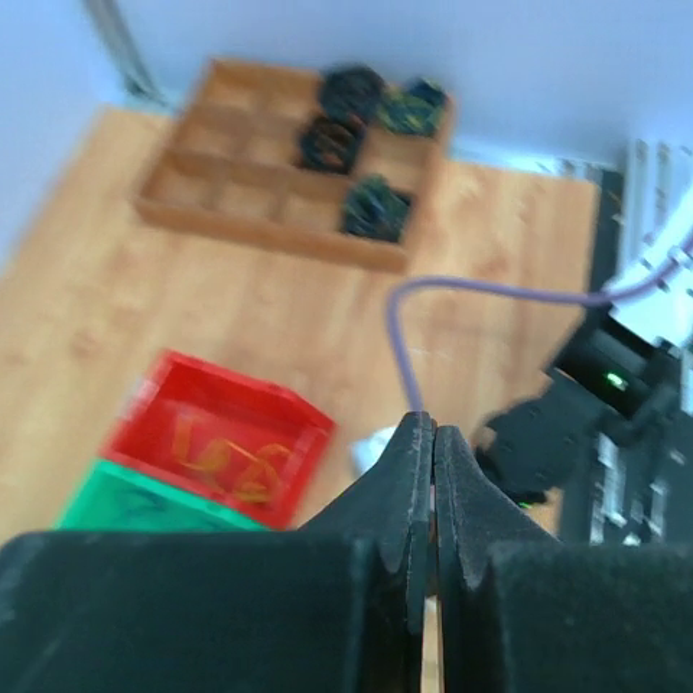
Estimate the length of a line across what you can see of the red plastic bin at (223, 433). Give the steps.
Actual span ≈ 18.5 cm
Opposite edges: (134, 398), (313, 472)
Span in pixels = √((313 - 134)² + (472 - 398)²) = 194 px
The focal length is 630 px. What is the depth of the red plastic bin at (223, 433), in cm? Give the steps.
Distance = focal length · actual span / span in pixels = 630 · 18.5 / 194 = 60.1 cm
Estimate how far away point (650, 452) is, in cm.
65.0
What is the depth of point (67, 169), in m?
0.832
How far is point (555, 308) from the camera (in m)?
0.733
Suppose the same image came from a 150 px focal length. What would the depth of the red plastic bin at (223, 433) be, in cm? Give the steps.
Distance = focal length · actual span / span in pixels = 150 · 18.5 / 194 = 14.3 cm
